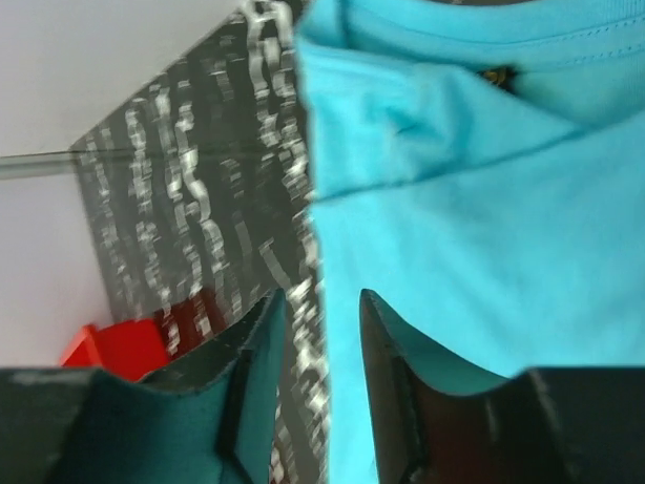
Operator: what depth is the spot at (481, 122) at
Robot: About 16.4 centimetres
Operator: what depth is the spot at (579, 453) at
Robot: About 3.0 centimetres
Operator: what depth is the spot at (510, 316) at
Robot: About 17.0 centimetres
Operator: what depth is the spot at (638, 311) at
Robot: About 13.8 centimetres
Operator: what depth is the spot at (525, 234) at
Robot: About 15.8 centimetres
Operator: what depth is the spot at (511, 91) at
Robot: About 16.0 centimetres
